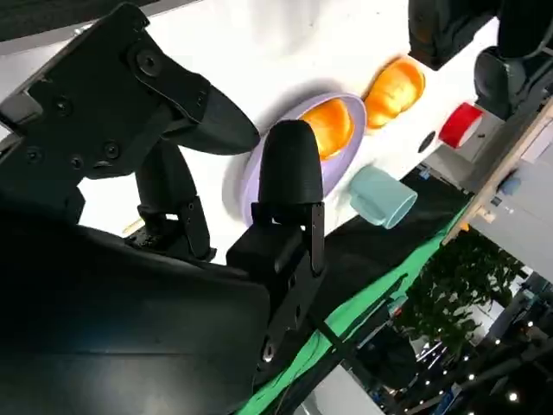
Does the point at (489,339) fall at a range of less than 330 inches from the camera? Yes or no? yes
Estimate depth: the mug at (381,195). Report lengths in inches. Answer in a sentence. The mug at (381,195) sits about 22.2 inches away.
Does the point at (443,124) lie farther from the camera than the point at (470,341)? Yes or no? no
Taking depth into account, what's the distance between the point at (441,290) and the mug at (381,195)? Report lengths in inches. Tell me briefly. roughly 158.4 inches
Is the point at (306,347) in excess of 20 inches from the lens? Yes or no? yes
